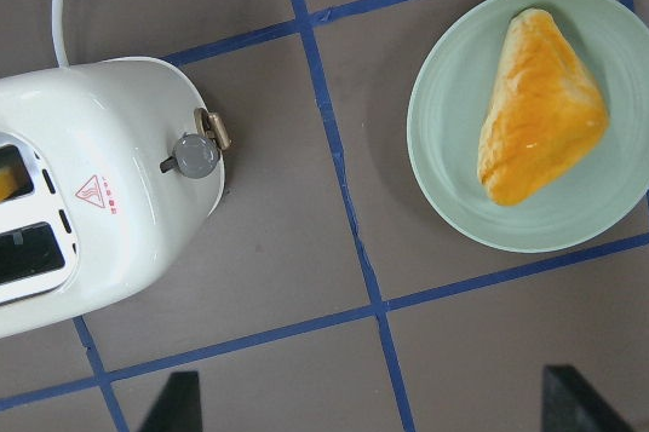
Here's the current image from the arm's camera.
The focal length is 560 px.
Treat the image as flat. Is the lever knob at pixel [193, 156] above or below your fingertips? above
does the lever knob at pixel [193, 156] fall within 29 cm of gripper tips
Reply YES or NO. YES
